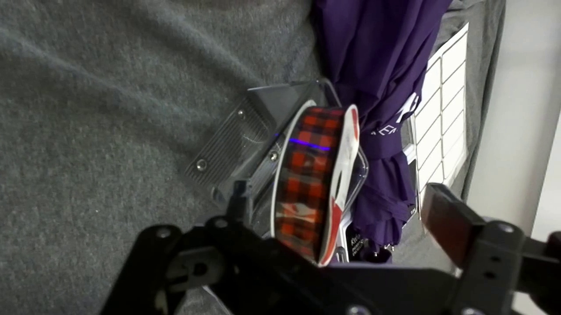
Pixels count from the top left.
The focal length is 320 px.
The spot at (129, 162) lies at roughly 19.6 centimetres from the camera.
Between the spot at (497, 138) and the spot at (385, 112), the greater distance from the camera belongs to the spot at (497, 138).
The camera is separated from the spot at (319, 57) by 29.2 centimetres.
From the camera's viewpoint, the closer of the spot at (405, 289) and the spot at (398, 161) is the spot at (405, 289).
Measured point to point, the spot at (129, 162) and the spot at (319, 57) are 18.6 centimetres apart.
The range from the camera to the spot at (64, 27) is 16.0 centimetres.
